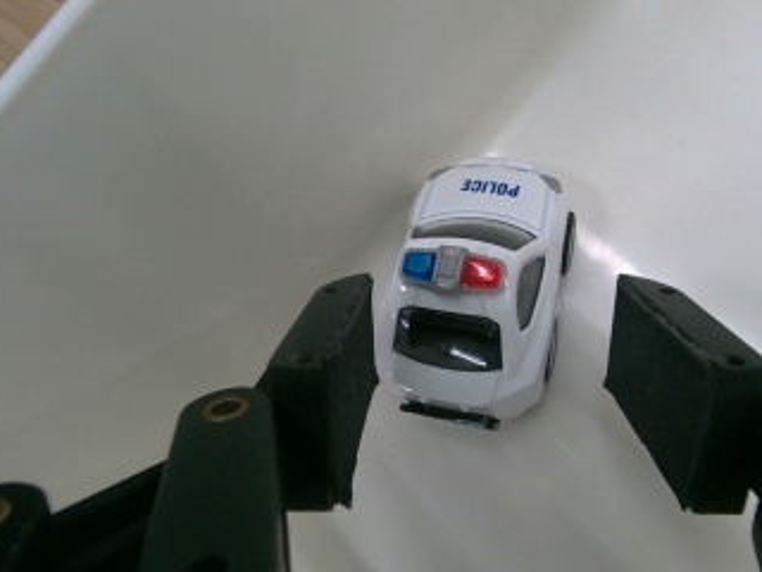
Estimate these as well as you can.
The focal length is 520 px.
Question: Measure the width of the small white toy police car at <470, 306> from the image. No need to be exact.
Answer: It's about 4 centimetres across.

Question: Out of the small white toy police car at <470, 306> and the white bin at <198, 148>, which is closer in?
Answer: The white bin.

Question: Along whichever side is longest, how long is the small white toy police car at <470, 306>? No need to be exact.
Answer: It comes to about 7 centimetres.

